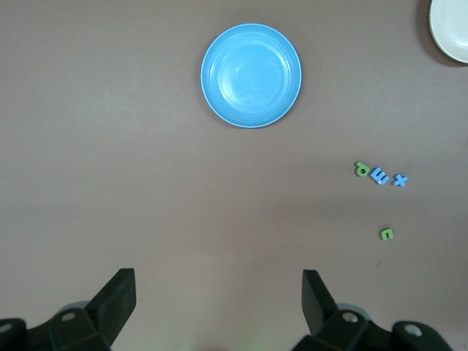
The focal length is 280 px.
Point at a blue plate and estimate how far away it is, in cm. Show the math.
Location: (251, 75)
Endpoints: (214, 112), (288, 38)
Apparent size = sqrt((288 - 214)^2 + (112 - 38)^2) = 105 px
True size: about 20.1 cm
Distance = focal length * true size / apparent size = 280 * 20.1 / 105 = 53.6 cm
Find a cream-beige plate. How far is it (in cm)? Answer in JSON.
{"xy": [449, 30], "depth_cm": 55.4}
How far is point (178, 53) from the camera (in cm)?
57.8
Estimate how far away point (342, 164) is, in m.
0.61
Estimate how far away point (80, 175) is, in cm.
62.1
